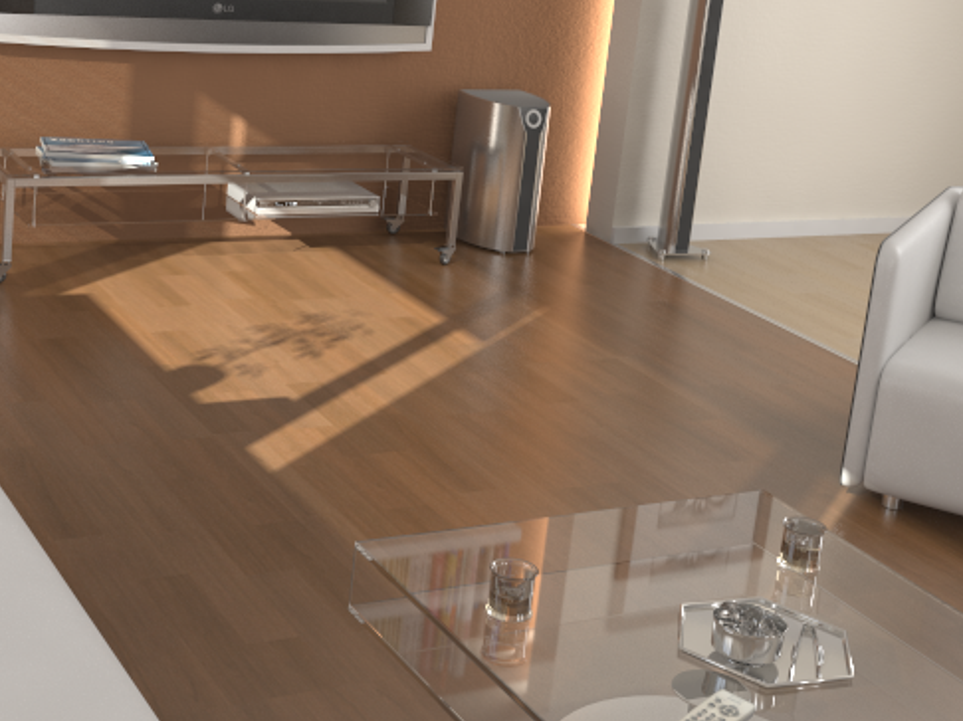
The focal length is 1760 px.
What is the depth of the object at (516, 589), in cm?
282.8
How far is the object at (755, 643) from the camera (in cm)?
281.7
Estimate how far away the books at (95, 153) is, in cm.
548.9
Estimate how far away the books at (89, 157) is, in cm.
549.1
